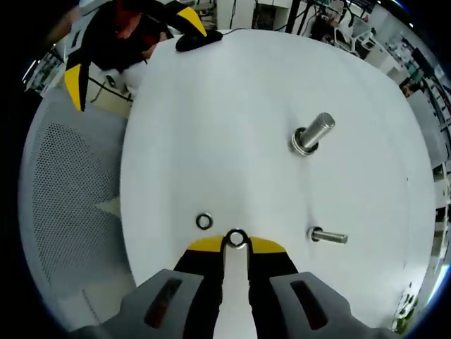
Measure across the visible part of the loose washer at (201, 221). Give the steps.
Physical size ≈ 1.9 cm
Opposite edges: (195, 221), (213, 221)
Size in pixels = 213 − 195 = 18 px
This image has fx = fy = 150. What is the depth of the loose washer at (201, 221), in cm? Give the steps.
Depth = focal length × physical size ÷ size in pixels = 150 × 1.9 ÷ 18 = 15.8 cm
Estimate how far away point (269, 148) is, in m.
0.174
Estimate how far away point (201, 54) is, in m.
0.226
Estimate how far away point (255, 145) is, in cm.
17.5
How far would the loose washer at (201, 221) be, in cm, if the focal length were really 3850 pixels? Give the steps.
Depth = focal length × physical size ÷ size in pixels = 3850 × 1.9 ÷ 18 = 406.4 cm
